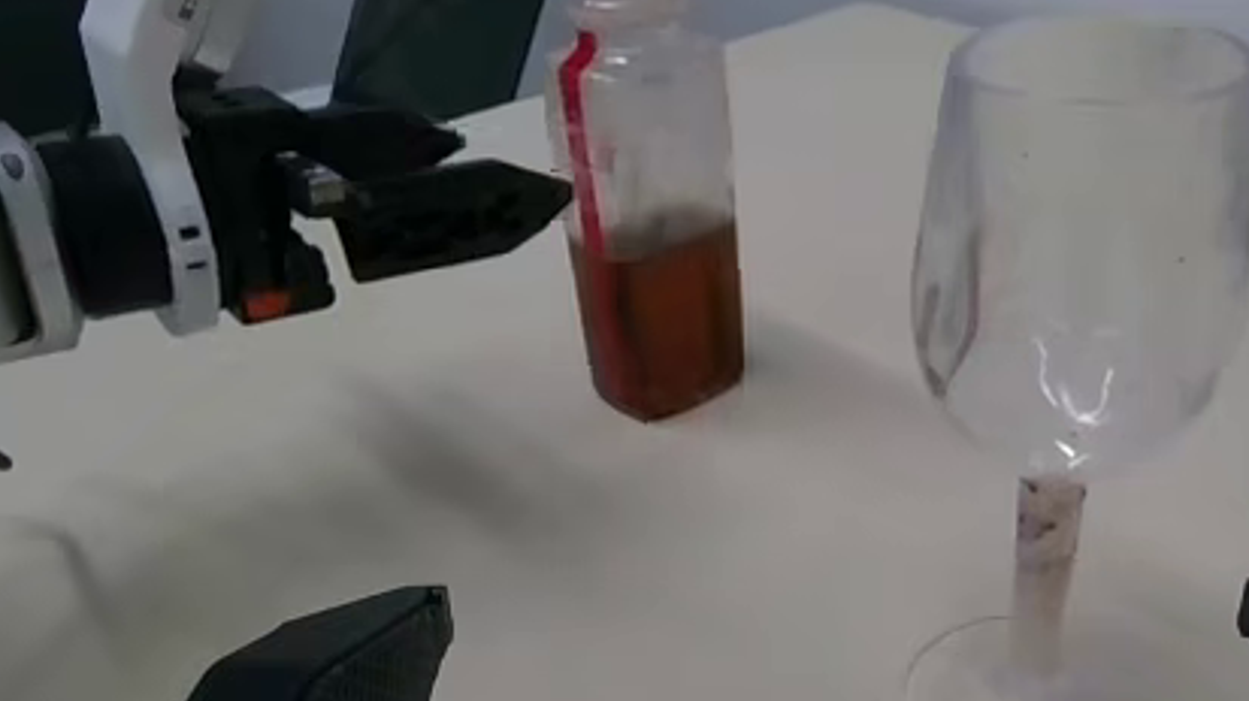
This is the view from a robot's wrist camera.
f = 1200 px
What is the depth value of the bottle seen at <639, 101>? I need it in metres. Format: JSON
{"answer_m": 0.373}
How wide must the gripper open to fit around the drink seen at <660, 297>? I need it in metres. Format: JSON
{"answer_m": 0.057}
